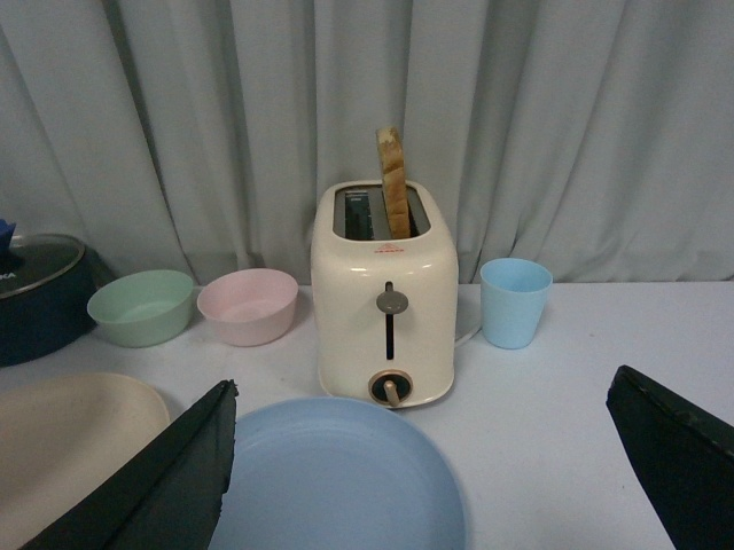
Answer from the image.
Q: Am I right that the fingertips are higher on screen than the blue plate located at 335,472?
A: yes
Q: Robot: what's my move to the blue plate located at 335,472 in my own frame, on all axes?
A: 1.4 inches to the left / 10.0 inches down / 6.7 inches forward
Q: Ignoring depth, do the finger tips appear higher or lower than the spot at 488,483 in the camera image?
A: higher
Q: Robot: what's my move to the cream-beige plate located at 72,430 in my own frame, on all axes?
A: 11.1 inches to the left / 10.2 inches down / 8.5 inches forward
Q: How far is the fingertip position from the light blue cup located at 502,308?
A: ~15.9 inches
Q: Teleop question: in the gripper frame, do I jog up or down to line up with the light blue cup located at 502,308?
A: down
